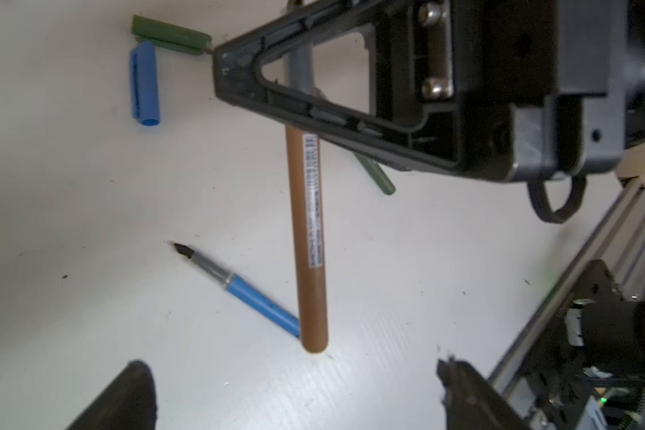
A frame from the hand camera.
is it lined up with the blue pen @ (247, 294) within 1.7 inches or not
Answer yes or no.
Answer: no
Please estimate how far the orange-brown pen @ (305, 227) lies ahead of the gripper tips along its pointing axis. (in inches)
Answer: 1.9 inches
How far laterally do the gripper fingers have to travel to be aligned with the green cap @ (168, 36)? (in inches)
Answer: 3.8 inches left
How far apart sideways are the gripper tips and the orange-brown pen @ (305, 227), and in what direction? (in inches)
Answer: 0.1 inches right
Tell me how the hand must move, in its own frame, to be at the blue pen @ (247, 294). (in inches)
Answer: 1.3 inches left; 4.0 inches down; 5.2 inches forward
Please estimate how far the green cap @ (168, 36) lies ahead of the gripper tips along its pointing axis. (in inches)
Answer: 9.3 inches
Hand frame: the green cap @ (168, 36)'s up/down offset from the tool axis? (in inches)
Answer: 1.6 inches up
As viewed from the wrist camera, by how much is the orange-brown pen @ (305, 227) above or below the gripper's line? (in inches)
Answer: 0.4 inches up
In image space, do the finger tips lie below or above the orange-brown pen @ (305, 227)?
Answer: below
